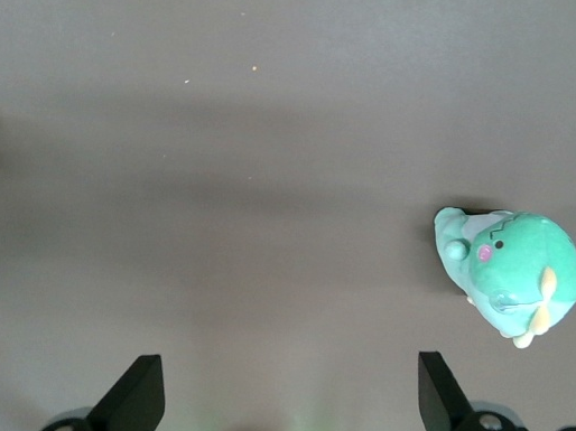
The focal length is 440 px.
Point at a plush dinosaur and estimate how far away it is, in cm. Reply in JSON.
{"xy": [514, 265], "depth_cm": 39.9}
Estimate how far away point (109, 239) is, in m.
0.583
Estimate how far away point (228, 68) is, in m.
0.511
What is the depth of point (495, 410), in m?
0.655
